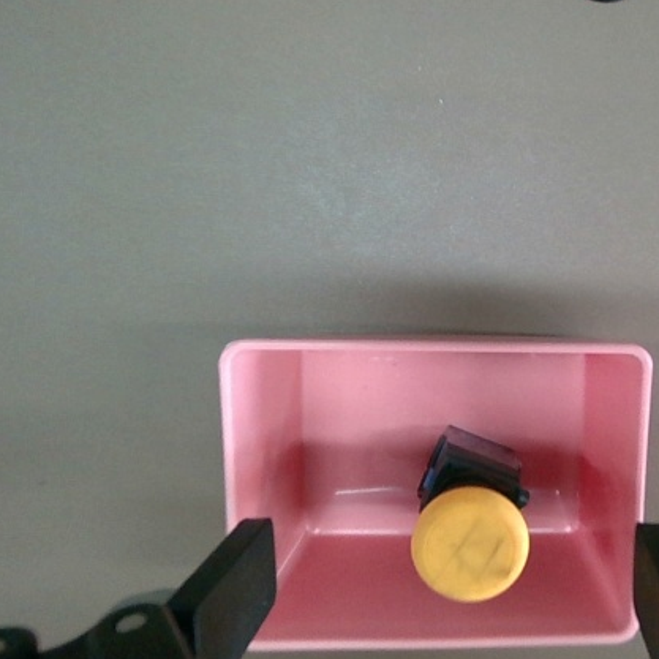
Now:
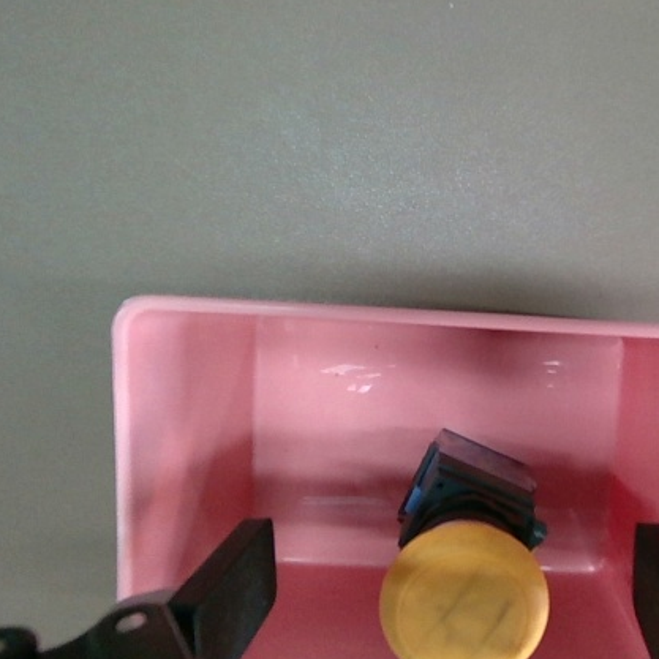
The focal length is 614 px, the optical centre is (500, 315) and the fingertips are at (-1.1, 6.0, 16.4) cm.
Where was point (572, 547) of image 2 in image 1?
[554, 513]
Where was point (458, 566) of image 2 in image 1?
[464, 516]
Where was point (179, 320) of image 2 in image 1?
[256, 355]
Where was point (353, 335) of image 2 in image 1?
[377, 358]
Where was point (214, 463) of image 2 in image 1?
[282, 456]
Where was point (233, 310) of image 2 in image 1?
[293, 347]
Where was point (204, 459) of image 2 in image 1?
[277, 452]
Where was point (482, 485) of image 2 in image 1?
[480, 465]
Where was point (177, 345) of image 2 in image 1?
[255, 373]
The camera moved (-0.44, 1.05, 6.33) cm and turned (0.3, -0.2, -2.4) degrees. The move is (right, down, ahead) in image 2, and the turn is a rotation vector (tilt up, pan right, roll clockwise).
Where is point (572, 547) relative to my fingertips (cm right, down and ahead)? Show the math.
Match in image 1: (554, 513)
Lens distortion: small
With the camera's turn undone = (554, 513) rotated by (-0.3, 0.2, 2.4) degrees = (548, 519)
Parallax in y = 519 - 547 = -28 px
Pixels from centre = 519 - 315 = 204 px
Depth = (focal length · move down - pixels from centre · move ahead) / parallax = (614 · 1.05 - 204 · 6.33) / (-28) = (644.7 - 1291.32) / (-28) = -646.62 / (-28) = 23.1 cm
Right of the camera = (x - centre x) · depth / focal length = (572 - 500) · 23.1 / 614 = 2.7 cm
Down from the camera = (y - centre y) · depth / focal length = (547 - 315) · 23.1 / 614 = 8.7 cm
From the fingertips = (right, down, depth) - fingertips = (2.7, 8.7, 23.1) - (-1.1, 6.0, 16.4) = (3.8, 2.7, 6.7) cm
Between the fingers? no
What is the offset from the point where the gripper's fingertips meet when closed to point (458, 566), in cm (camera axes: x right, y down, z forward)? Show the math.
Match in image 1: (464, 516)
Lens distortion: small
With the camera's turn undone = (464, 516) rotated by (-0.3, 0.2, 2.4) degrees = (458, 518)
Parallax in y = 518 - 566 = -48 px
Pixels from centre = 518 - 315 = 203 px
Depth = (focal length · move down - pixels from centre · move ahead) / parallax = (614 · 1.05 - 203 · 6.33) / (-48) = (644.7 - 1284.99) / (-48) = -640.29 / (-48) = 13.3 cm
Right of the camera = (x - centre x) · depth / focal length = (458 - 500) · 13.3 / 614 = -0.9 cm
Down from the camera = (y - centre y) · depth / focal length = (566 - 315) · 13.3 / 614 = 5.4 cm
From the fingertips = (right, down, depth) - fingertips = (-0.9, 5.4, 13.3) - (-1.1, 6.0, 16.4) = (0.2, -0.6, -3.1) cm
Between the fingers? maybe
